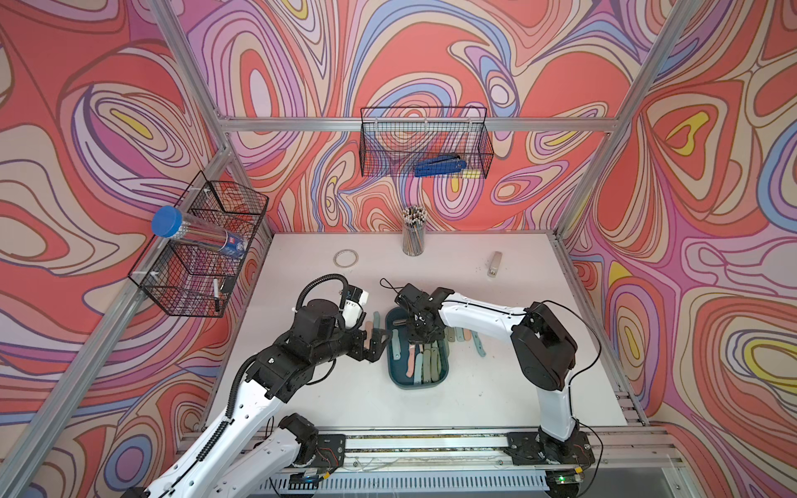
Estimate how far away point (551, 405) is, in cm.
58.7
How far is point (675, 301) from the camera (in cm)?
73.8
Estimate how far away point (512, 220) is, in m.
1.243
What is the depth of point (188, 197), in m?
0.785
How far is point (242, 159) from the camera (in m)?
1.004
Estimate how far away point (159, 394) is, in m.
0.702
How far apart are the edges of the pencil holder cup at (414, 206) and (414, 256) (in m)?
0.197
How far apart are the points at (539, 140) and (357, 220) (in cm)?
70.6
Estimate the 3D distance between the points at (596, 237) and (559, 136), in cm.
36.4
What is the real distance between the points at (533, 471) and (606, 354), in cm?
43.5
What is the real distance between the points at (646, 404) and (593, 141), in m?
0.794
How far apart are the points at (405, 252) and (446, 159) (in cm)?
39.1
